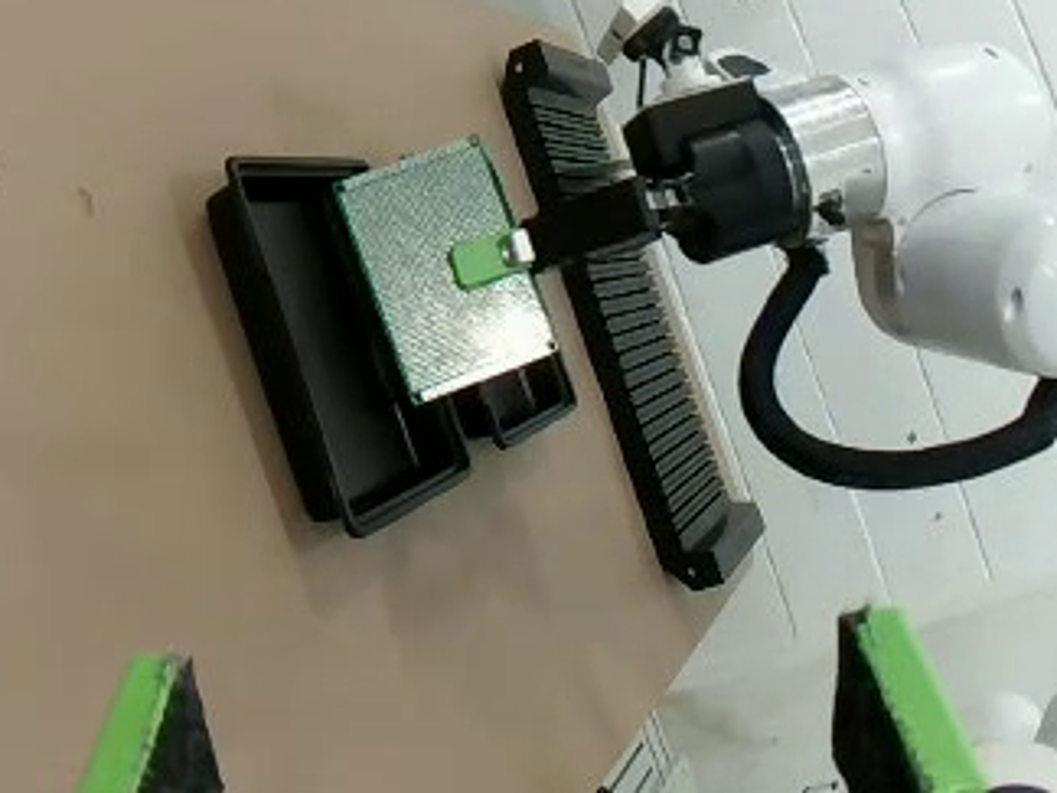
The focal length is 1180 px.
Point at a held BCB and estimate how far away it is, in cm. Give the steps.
Location: (432, 279)
Edge pixels: (406, 156), (482, 379)
Span in the image = sqrt((482 - 406)^2 + (379 - 156)^2) = 236 px
Real span: about 11.8 cm
Depth = focal length * real span / span in the image = 1180 * 11.8 / 236 = 59.0 cm
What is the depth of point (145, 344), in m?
0.49
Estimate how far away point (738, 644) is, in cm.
219.9
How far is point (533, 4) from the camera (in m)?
2.24
